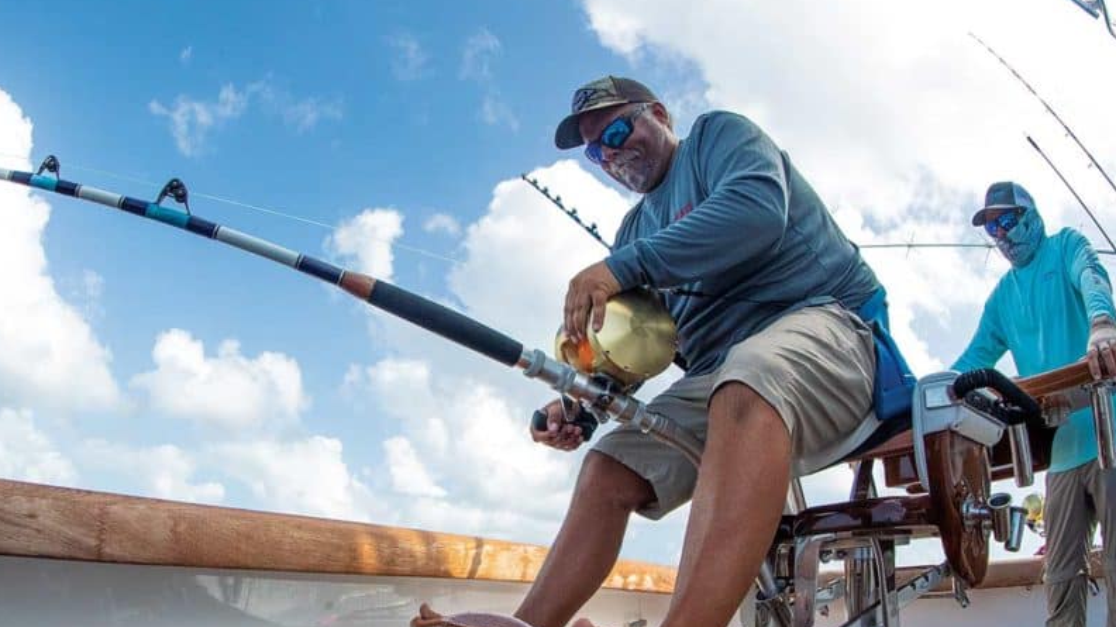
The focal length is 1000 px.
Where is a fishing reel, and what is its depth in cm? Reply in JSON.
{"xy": [617, 354], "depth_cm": 156.7}
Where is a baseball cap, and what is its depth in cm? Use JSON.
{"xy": [599, 102], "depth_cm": 177.1}
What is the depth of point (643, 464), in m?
1.73
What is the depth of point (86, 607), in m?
2.05
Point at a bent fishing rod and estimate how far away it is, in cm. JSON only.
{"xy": [312, 267], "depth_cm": 168.2}
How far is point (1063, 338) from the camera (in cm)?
254.1
